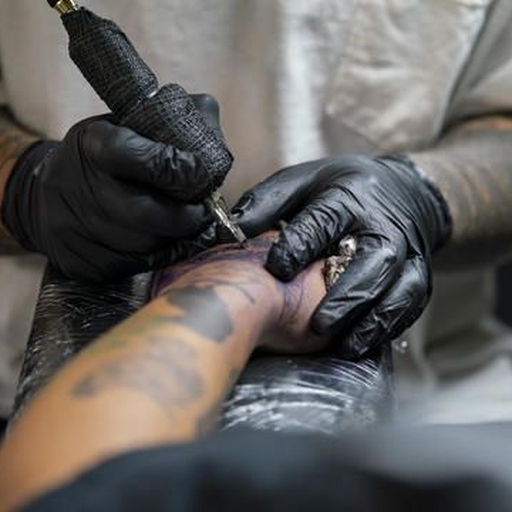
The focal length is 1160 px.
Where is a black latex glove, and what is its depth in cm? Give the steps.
Pixel: (110, 199)
Edge pixels: (2, 208), (209, 188)
Size in pixels = √((209 - 2)² + (208 - 188)²) = 208 px
True size ≈ 11.4 cm
Distance = focal length × true size / size in pixels = 1160 × 11.4 / 208 = 63.6 cm
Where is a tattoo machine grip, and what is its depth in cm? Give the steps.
Pixel: (144, 97)
Edge pixels: (64, 14), (222, 182)
Size in pixels = √((222 - 64)² + (182 - 14)²) = 231 px
True size ≈ 12.3 cm
Distance = focal length × true size / size in pixels = 1160 × 12.3 / 231 = 61.8 cm
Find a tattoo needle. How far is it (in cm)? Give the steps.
Pixel: (224, 216)
Edge pixels: (209, 195), (245, 246)
Size in pixels = √((245 - 209)² + (246 - 195)²) = 62 px
True size ≈ 3.5 cm
Distance = focal length × true size / size in pixels = 1160 × 3.5 / 62 = 65.5 cm
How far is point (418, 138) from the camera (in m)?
0.82
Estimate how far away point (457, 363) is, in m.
0.88
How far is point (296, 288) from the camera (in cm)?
64.6
